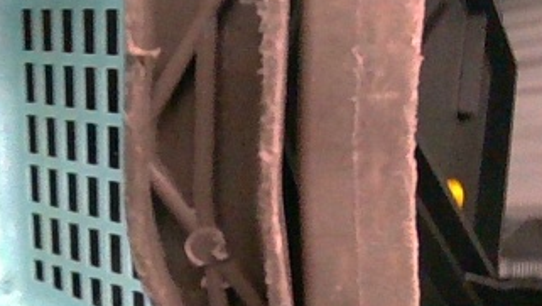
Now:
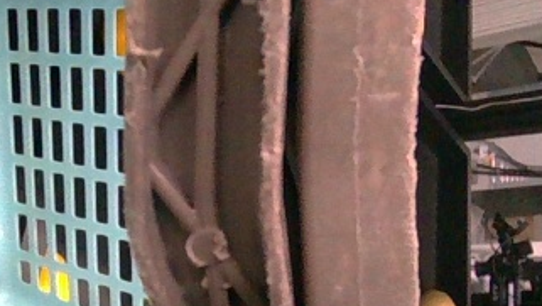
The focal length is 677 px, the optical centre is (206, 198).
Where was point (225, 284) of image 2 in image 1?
moved
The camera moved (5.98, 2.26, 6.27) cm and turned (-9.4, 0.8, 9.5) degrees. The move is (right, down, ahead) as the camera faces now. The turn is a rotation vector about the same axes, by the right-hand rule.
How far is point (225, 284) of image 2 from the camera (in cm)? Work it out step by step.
Match in image 1: it moved, so can't triangulate
Estimated depth ~ 7.6 cm
